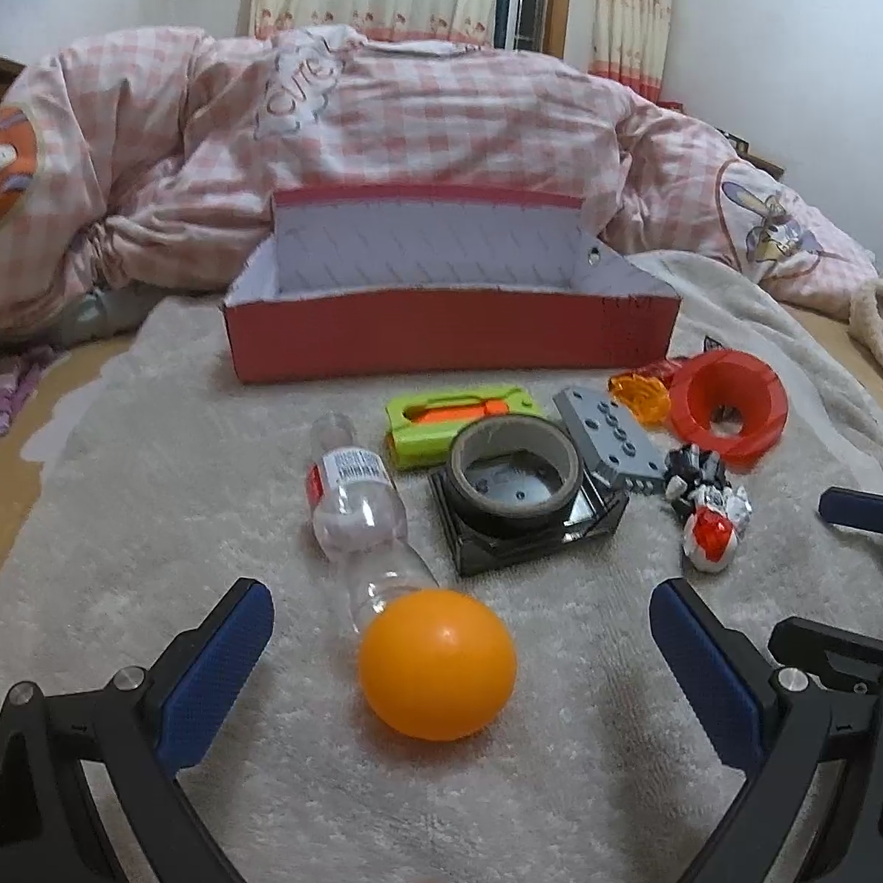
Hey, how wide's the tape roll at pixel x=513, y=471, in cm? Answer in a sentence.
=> The width across the tape roll at pixel x=513, y=471 works out to 4.7 cm.
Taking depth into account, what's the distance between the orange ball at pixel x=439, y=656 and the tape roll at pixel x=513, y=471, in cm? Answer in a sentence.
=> The distance from the orange ball at pixel x=439, y=656 to the tape roll at pixel x=513, y=471 is 9.1 cm.
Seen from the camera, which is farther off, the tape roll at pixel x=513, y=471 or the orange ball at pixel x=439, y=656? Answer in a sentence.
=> In this photo, of the tape roll at pixel x=513, y=471 and the orange ball at pixel x=439, y=656, the more distant one is the tape roll.
